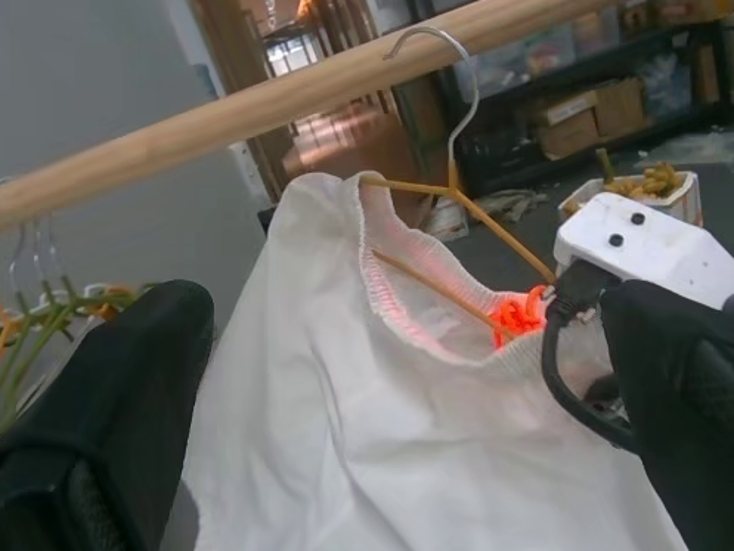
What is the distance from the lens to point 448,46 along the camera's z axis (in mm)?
240

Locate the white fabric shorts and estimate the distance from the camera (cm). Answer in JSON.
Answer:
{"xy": [375, 420], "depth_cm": 33.4}

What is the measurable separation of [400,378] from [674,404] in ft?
0.846

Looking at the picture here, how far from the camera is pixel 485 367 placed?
292 millimetres

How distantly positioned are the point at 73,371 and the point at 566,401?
0.709 ft

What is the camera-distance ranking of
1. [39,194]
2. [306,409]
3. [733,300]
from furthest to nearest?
[306,409] → [39,194] → [733,300]

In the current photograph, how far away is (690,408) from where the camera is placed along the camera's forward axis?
0.252 feet

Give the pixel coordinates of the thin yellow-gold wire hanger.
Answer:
[502, 229]

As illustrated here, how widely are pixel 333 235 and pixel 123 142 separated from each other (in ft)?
0.442

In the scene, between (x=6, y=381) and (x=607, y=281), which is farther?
(x=6, y=381)

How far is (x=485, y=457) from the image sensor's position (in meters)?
0.313

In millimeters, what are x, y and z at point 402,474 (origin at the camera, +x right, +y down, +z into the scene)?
(19, 111, 325)

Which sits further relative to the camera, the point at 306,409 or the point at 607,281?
the point at 306,409

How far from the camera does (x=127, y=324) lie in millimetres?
82

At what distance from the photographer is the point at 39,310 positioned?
339 mm

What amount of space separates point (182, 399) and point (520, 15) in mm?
222

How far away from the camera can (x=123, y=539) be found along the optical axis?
0.221 ft

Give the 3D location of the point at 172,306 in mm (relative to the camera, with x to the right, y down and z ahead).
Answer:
(-30, 5, 90)

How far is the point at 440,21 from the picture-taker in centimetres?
24.5
